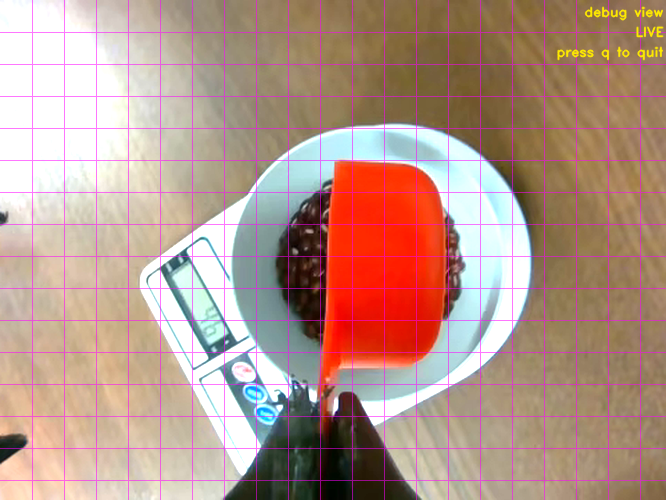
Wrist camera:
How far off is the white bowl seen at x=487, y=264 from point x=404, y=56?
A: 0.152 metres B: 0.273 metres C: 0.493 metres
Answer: A
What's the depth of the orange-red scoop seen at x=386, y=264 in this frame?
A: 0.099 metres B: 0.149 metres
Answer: A
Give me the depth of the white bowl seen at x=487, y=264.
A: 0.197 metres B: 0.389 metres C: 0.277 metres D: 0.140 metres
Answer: A
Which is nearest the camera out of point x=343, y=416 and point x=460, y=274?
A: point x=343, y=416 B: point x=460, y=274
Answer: A
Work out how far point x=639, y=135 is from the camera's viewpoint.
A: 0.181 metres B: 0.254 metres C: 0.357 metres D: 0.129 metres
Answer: B
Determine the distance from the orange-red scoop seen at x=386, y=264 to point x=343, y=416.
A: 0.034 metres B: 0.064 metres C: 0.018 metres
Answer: A
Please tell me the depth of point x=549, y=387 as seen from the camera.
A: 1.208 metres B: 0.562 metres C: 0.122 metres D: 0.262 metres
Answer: D
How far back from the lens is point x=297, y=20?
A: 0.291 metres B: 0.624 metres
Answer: A
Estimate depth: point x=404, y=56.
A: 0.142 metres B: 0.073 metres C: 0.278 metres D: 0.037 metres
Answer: C
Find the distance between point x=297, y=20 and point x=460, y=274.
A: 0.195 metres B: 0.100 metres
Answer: A
